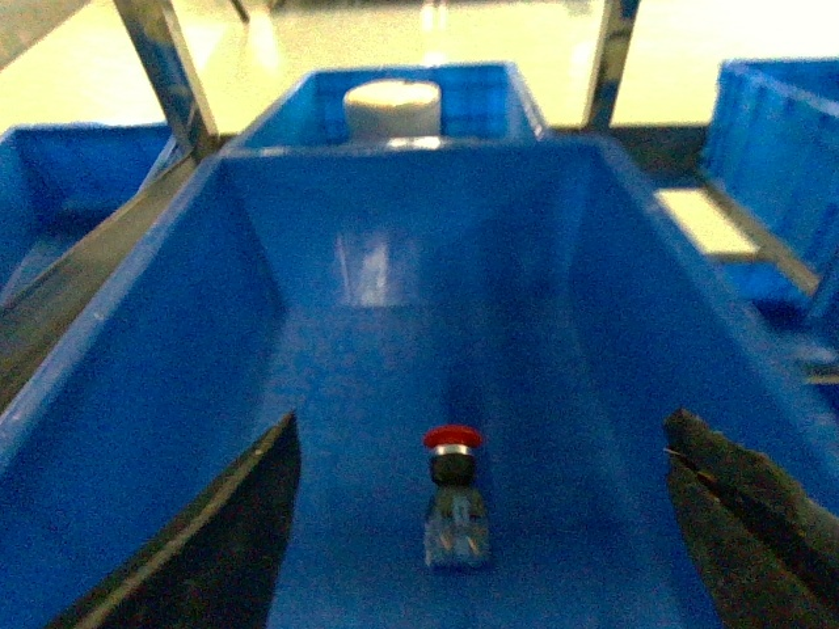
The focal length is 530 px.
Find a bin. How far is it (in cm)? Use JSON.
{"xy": [369, 262], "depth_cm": 53.2}
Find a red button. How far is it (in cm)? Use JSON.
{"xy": [455, 498], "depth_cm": 35.7}
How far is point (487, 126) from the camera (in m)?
0.85
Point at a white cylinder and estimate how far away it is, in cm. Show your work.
Position in the image: (391, 108)
Opposite edges: (345, 110), (439, 110)
Span in the image = 439 - 345 = 94 px
True span ≈ 13.9 cm
Depth = focal length × true span / span in the image = 530 × 13.9 / 94 = 78.4 cm
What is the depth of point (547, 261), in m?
0.52
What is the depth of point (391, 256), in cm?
52.7
